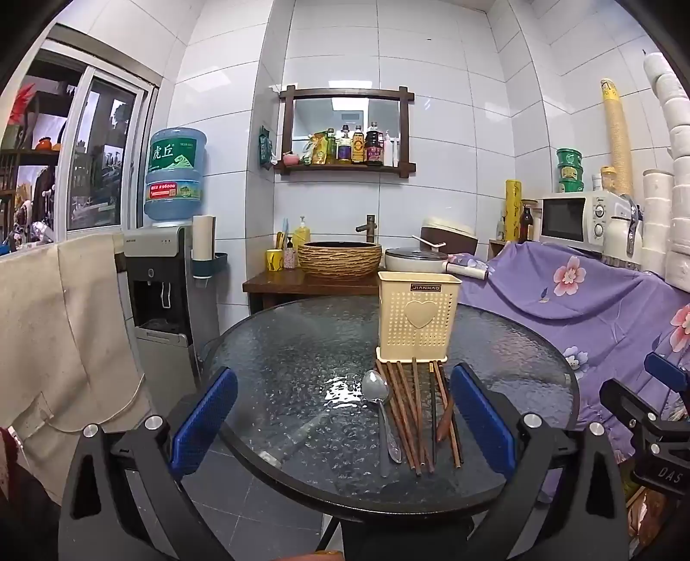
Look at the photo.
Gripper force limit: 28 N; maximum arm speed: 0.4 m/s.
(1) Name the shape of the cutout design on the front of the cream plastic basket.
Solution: A heart
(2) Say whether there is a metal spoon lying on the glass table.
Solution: Yes, there is.
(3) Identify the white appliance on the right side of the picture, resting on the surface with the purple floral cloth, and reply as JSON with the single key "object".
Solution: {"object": "microwave oven"}
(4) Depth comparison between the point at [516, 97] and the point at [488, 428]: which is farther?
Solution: point at [516, 97]
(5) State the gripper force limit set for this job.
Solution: 28 N
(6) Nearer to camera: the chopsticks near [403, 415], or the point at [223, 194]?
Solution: chopsticks near [403, 415]
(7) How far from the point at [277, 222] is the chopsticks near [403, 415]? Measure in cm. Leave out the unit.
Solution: 133.8
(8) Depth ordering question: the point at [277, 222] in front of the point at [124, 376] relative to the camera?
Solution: no
